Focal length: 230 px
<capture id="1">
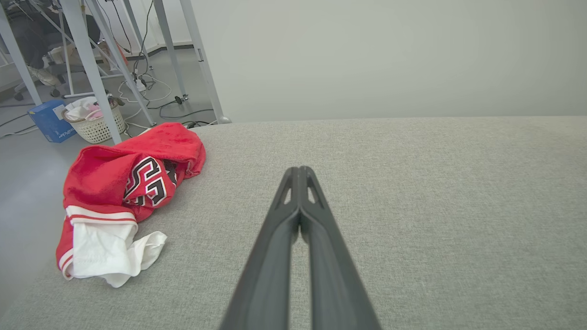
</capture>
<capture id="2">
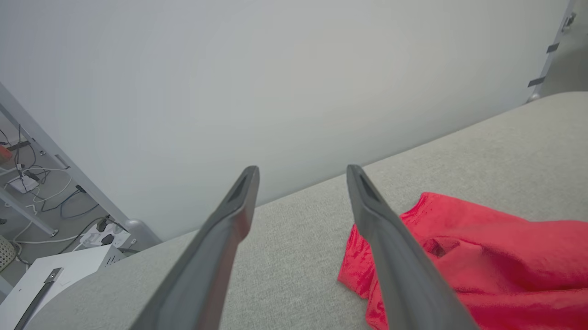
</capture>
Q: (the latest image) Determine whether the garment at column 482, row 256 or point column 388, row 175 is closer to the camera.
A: The garment at column 482, row 256
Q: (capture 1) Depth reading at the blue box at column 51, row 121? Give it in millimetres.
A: 1154 mm
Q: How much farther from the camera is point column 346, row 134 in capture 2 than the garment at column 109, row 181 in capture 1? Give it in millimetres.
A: 303 mm
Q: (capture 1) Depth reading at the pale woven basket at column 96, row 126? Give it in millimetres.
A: 1107 mm
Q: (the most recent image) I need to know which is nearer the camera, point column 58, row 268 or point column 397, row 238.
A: Point column 397, row 238
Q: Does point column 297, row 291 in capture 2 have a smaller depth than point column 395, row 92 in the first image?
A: Yep
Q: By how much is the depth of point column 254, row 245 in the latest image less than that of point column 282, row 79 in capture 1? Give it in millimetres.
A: 363 mm
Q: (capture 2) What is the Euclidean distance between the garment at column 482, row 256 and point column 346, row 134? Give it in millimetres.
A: 395 mm
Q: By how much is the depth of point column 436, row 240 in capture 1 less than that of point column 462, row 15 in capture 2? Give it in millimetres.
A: 212 mm
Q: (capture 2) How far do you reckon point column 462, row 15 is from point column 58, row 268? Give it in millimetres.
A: 1147 mm
